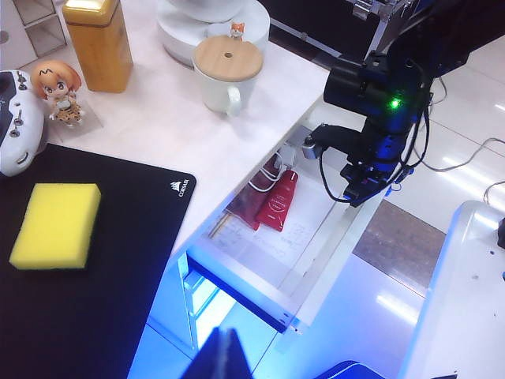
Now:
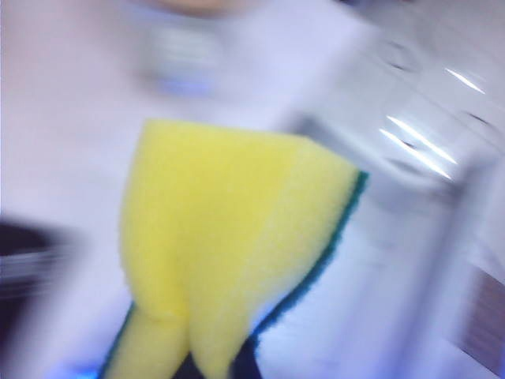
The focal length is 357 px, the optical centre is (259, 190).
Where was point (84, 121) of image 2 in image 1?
[197, 134]
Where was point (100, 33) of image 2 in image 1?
[200, 97]
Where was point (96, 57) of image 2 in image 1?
[199, 107]
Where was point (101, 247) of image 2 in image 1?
[207, 182]
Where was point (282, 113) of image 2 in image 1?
[290, 126]
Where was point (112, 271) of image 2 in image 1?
[213, 190]
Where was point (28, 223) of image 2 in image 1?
[178, 172]
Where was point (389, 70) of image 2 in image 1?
hidden
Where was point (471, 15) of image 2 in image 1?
[492, 56]
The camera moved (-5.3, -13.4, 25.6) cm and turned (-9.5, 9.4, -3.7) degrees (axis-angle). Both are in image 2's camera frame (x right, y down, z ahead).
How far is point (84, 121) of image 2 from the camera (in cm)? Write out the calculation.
In image 1: (197, 134)
Lens distortion: small
Corrected for the turn = (197, 134) rotated by (9.5, -9.4, 3.7) degrees = (136, 61)
Shift in y = 61 − 121 = -60 px
Pixels from centre = 61 − 190 = -129 px
Depth = (focal length × move down − pixels from centre × move ahead) / shift = (357 × (-13.4) − (-129) × 25.6) / (-60) = (-4783.8 − (-3302.4)) / (-60) = -1481.4 / (-60) = 24.7 cm
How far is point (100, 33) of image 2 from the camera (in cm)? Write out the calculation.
In image 1: (200, 97)
Lens distortion: small
Corrected for the turn = (200, 97) rotated by (9.5, -9.4, 3.7) degrees = (141, 18)
Shift in x = 141 − 100 = 41 px
Pixels from centre = 141 − 259 = -118 px
Depth = (focal length × move right − pixels from centre × move ahead) / shift = (357 × (-5.3) − (-118) × 25.6) / 41 = (-1892.1 − (-3020.8)) / 41 = 1128.7 / 41 = 27.5 cm
